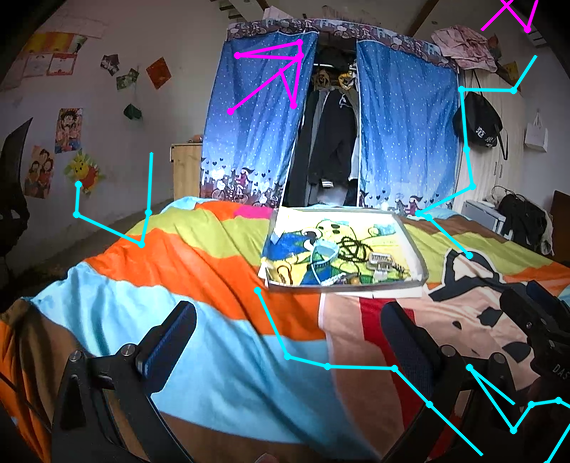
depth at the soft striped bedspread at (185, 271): 0.41 m
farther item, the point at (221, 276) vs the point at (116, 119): the point at (116, 119)
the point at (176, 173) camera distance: 1.58 m
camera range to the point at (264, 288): 0.41 m
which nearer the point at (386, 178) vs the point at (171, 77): the point at (386, 178)
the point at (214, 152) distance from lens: 1.28 m
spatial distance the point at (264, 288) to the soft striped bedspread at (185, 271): 0.17 m
